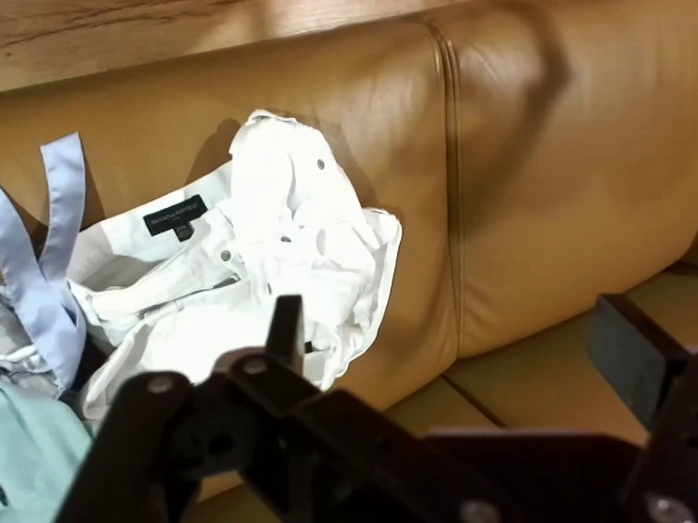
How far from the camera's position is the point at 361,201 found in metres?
0.592

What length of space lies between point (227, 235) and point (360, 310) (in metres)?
0.161

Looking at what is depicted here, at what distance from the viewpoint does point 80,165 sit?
0.455 meters

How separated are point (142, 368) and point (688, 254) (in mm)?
986

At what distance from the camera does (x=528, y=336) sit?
0.880 m

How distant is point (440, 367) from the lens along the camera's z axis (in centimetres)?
79.8

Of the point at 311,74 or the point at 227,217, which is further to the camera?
the point at 311,74

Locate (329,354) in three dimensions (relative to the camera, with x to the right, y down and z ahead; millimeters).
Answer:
(-19, 88, 502)

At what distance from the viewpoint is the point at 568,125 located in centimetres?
69.8

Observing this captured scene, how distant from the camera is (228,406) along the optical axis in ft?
0.365

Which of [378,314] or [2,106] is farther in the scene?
[378,314]

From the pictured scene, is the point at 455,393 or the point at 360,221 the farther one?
the point at 455,393

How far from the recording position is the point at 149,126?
0.481m

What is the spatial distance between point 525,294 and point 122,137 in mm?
593

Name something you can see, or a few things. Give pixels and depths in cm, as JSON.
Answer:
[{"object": "sofa", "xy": [558, 217], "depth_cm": 75.8}, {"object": "white short", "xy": [275, 254], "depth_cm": 46.8}]

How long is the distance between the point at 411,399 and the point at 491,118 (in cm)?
42.0

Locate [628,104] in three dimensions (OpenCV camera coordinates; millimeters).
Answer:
(382, -215, 728)

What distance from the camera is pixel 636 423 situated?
73.2cm
